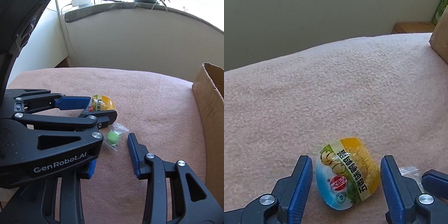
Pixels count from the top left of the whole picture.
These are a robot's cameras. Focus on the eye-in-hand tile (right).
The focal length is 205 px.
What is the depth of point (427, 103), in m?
0.168
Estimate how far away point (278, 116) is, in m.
0.142
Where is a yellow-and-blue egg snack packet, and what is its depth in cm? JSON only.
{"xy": [347, 176], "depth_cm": 10.7}
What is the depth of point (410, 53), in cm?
20.4
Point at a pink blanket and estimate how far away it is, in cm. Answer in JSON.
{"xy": [224, 100], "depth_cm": 14.2}
